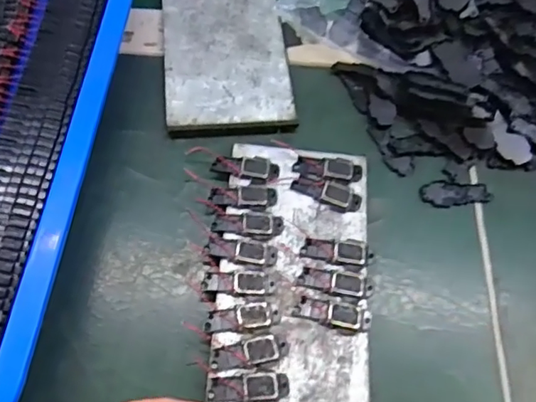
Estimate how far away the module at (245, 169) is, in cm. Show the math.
Opposite edges: (214, 159), (279, 174)
Physical size ≈ 3.9 cm
Size in the image = √((279 - 214)² + (174 - 159)²) = 67 px
Focal length ≈ 520 px
Distance = focal length × physical size / size in the image = 520 × 3.9 / 67 = 30.3 cm
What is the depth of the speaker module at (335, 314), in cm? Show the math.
Opposite edges: (294, 306), (369, 324)
Physical size ≈ 4.0 cm
Size in the image = √((369 - 294)² + (324 - 306)²) = 77 px
Distance = focal length × physical size / size in the image = 520 × 4.0 / 77 = 27.0 cm
